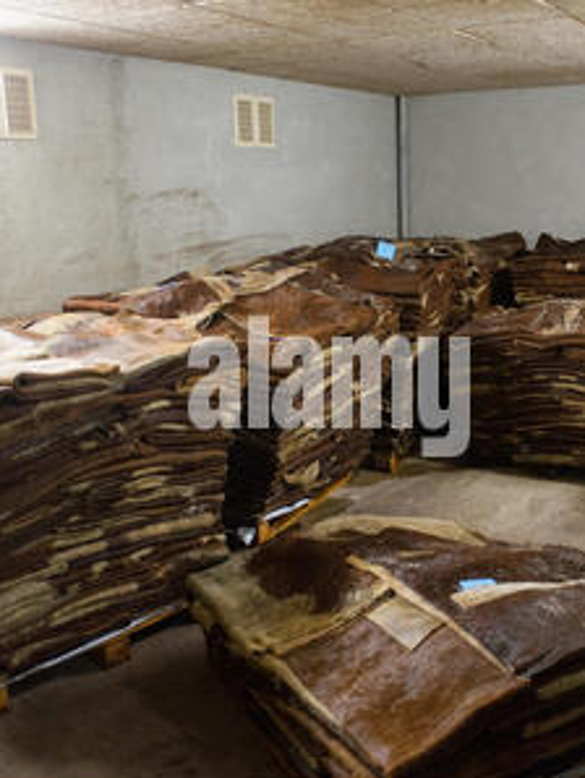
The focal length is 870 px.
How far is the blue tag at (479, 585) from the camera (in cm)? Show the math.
Opposite edges: (457, 587), (496, 581)
True span: about 13.8 cm
Span in pixels = sqrt((496 - 457)^2 + (587 - 581)^2) = 39 px
Distance from the camera = focal length * true span / span in pixels = 870 * 13.8 / 39 = 307.8 cm
